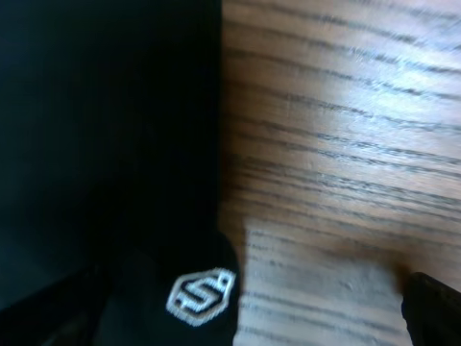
In this image, how far are the gripper's fingertips from the black fabric at pixel (84, 85)? Reply in plain English.
Distance from the fingertips to the black fabric at pixel (84, 85): 80 millimetres.
